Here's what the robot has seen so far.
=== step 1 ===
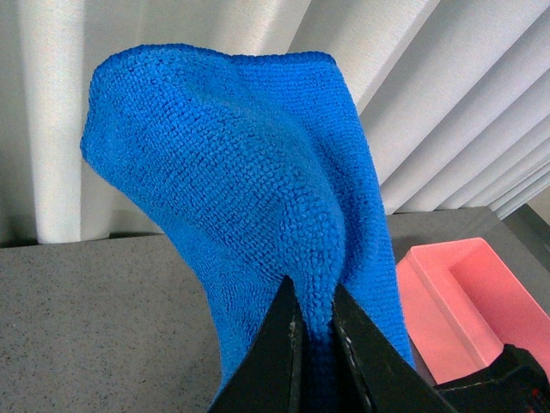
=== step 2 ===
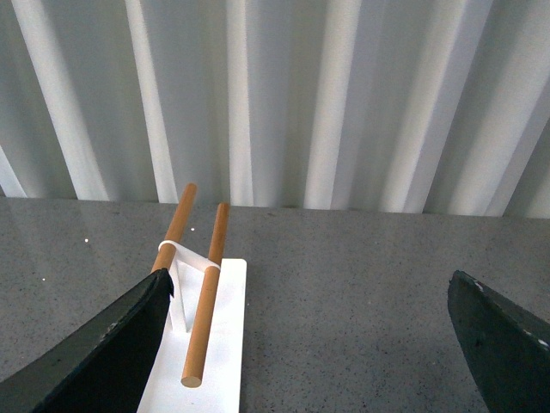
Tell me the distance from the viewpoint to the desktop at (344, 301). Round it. 0.47 metres
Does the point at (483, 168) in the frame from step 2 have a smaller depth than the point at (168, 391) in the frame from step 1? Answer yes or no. no
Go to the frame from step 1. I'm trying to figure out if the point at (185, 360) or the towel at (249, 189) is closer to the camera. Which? the towel at (249, 189)
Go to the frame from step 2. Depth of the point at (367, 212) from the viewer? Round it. 0.67 metres
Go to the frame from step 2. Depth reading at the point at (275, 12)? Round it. 0.49 metres
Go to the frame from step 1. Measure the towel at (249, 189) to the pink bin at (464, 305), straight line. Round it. 0.76 metres
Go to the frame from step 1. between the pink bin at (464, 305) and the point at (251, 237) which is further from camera the pink bin at (464, 305)
